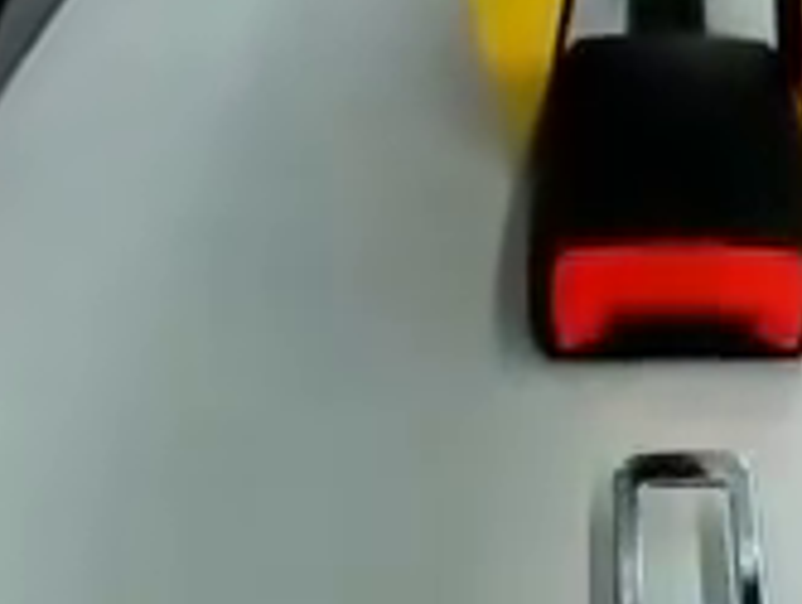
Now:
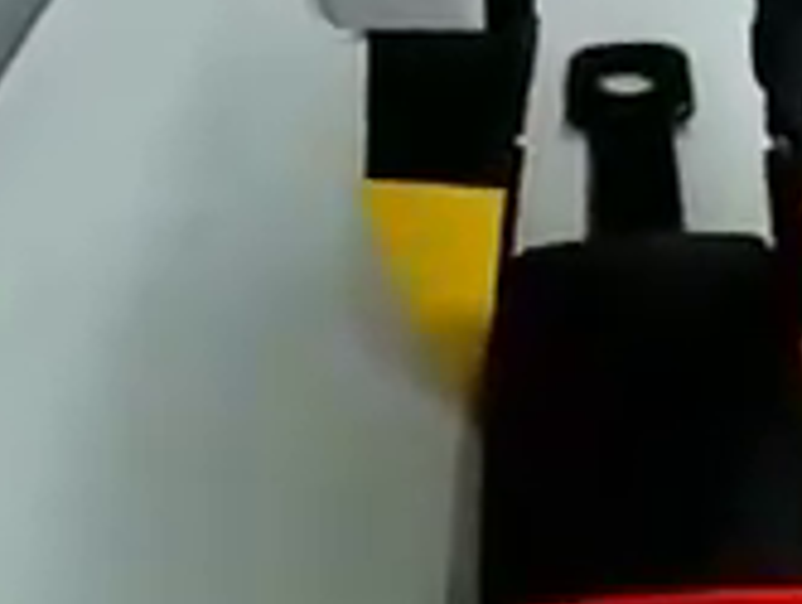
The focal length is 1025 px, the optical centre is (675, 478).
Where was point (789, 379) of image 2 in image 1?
[784, 122]
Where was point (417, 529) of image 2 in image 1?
[474, 248]
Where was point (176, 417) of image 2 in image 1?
[273, 174]
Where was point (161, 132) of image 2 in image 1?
out of view
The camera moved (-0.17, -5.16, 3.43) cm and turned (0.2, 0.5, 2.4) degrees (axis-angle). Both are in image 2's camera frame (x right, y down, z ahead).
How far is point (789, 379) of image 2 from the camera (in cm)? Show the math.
Match in image 1: (784, 122)
Lens distortion: too large to triangulate
Depth ≈ 14.9 cm
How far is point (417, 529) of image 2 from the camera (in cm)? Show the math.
Match in image 1: (474, 248)
Lens distortion: small
Corrected for the turn = (474, 248) rotated by (-0.2, -0.5, -2.4) degrees = (455, 260)
Shift in y = 260 - 529 = -269 px
Pixels from centre = 260 - 478 = -218 px
Depth = (focal length * move down - pixels from centre * move ahead) / shift = (1025 * (-5.16) - (-218) * 3.43) / (-269) = (-5289 - (-747.74)) / (-269) = -4541.26 / (-269) = 16.9 cm
